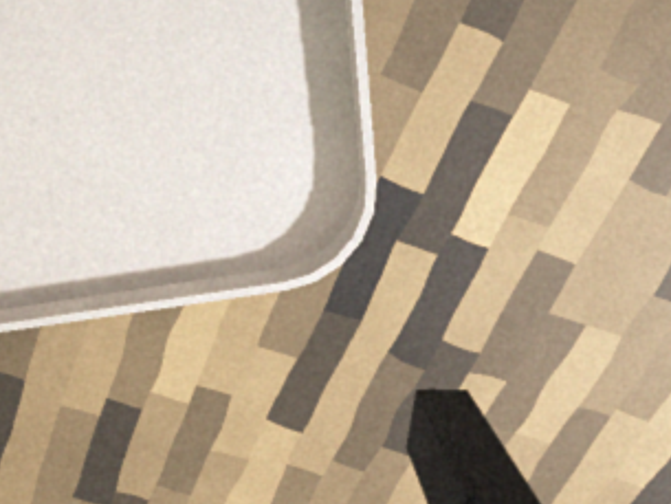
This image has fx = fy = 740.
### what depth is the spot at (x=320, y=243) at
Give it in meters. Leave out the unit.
0.260

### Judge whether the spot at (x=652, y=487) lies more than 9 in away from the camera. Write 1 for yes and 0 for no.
1

